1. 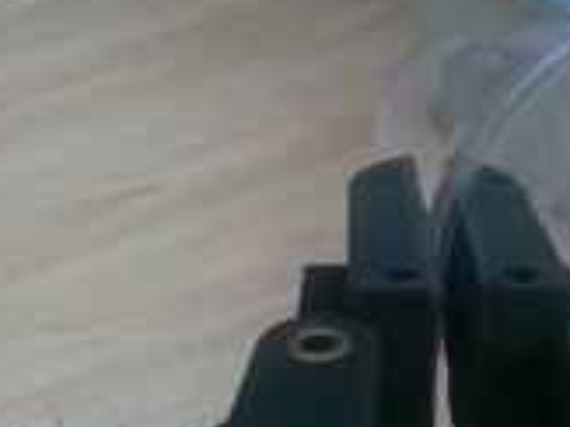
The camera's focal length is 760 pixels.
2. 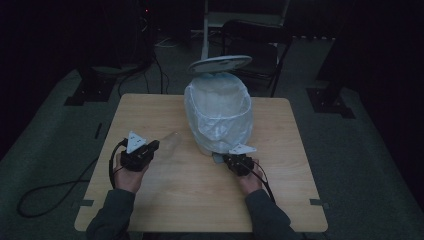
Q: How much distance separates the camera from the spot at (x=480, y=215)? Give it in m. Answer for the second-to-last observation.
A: 0.094
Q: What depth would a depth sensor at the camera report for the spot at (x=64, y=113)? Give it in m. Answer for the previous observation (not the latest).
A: 0.353
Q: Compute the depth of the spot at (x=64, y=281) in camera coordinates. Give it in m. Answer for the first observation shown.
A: 0.288
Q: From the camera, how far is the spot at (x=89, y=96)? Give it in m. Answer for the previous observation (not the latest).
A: 0.361
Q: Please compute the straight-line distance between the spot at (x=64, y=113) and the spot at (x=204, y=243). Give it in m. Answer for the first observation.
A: 0.106
